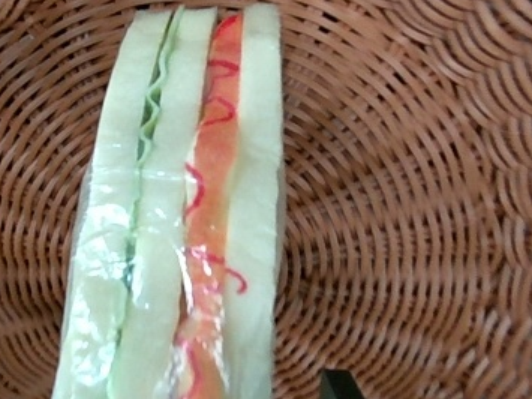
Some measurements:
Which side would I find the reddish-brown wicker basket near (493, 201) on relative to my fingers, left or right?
It's right for the reddish-brown wicker basket near (493, 201).
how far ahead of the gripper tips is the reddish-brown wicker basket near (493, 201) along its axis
4.9 centimeters more.
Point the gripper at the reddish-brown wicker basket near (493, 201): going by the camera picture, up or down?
Shift up, then it points at the reddish-brown wicker basket near (493, 201).
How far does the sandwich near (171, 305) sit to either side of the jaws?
0.6 centimeters right, more or less.
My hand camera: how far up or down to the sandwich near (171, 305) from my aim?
Move 3.1 centimeters up.
